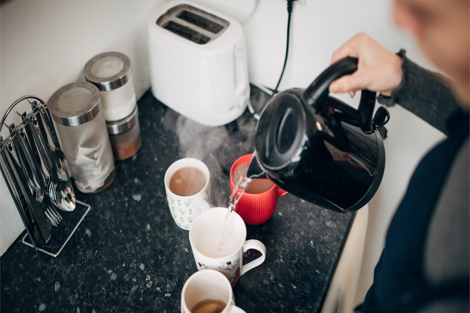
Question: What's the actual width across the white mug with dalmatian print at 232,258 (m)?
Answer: 0.102 meters.

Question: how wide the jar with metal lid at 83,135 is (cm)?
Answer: 8.1 centimeters.

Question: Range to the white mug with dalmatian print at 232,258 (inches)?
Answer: 21.8 inches.

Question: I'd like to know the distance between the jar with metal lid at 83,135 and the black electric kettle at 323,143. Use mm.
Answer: 421 millimeters.

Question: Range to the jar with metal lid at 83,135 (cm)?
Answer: 65.7 centimeters.

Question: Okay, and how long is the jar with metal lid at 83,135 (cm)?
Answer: 19.8 centimeters.

